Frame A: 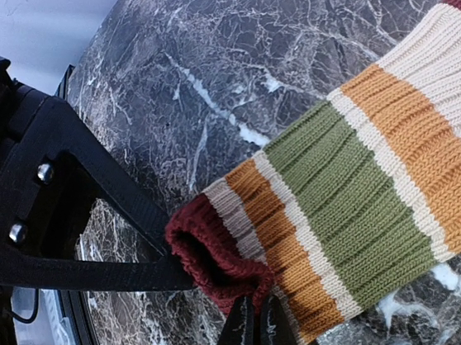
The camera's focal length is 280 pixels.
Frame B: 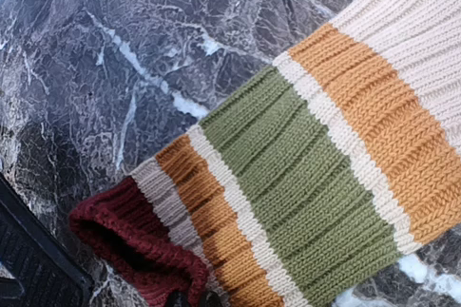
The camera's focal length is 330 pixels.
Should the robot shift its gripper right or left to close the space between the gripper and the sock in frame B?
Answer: Right.
